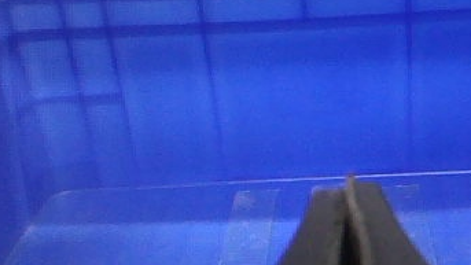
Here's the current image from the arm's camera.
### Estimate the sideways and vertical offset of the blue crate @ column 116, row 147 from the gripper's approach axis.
left: 6 in / down: 7 in

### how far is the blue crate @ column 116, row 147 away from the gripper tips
16 in

